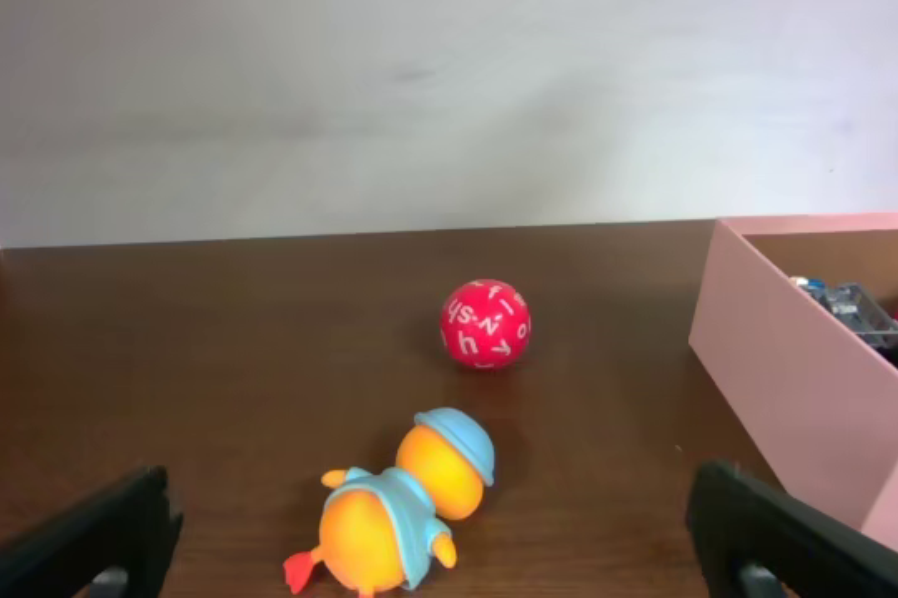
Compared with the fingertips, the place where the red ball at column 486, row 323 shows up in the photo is higher.
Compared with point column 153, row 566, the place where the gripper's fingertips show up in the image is higher.
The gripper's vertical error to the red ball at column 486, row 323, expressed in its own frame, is 104 mm down.
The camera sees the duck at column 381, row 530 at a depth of 237 mm.
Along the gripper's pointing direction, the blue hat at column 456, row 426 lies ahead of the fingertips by 157 mm.
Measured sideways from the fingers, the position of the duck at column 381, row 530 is 24 mm to the left.
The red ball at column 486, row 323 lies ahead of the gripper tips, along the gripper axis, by 254 mm.
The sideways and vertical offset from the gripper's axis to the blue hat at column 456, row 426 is 11 mm to the right and 113 mm down.
